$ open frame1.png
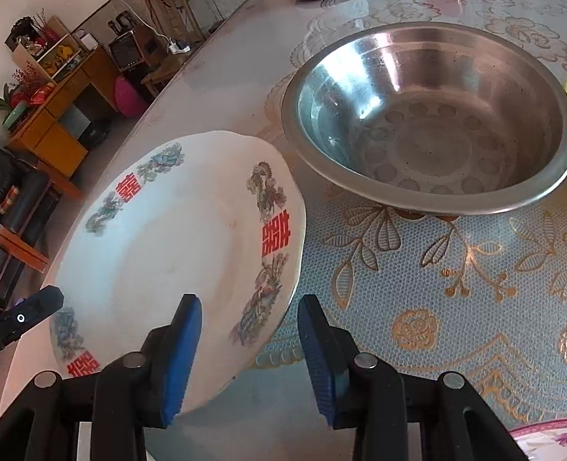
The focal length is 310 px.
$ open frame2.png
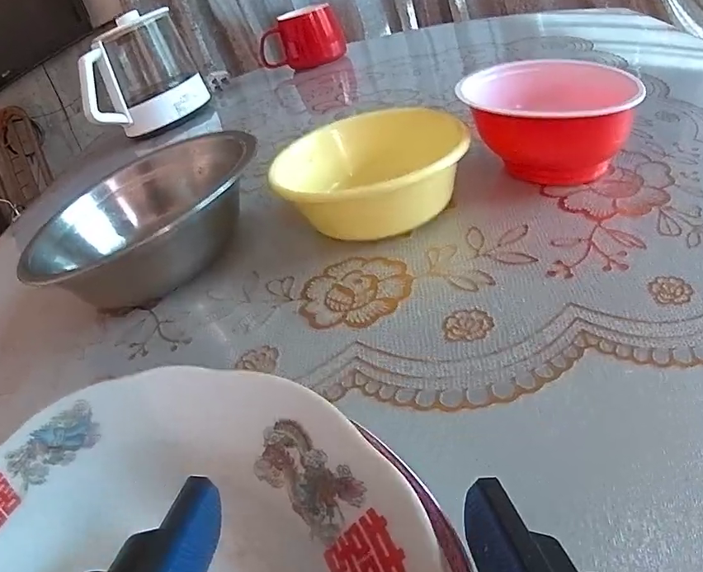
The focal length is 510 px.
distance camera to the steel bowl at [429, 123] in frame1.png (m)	0.190
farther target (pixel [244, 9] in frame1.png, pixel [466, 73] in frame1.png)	pixel [244, 9] in frame1.png
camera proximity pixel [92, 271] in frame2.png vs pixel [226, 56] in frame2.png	pixel [92, 271] in frame2.png
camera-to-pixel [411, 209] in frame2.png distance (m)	0.255
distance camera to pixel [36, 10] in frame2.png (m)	1.596
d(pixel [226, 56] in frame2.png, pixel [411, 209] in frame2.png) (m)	1.831
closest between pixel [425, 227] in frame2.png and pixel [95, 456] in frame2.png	pixel [95, 456] in frame2.png
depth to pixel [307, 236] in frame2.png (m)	0.301
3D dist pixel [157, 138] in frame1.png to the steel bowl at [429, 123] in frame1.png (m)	0.282
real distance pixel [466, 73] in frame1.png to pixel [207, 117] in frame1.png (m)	0.250
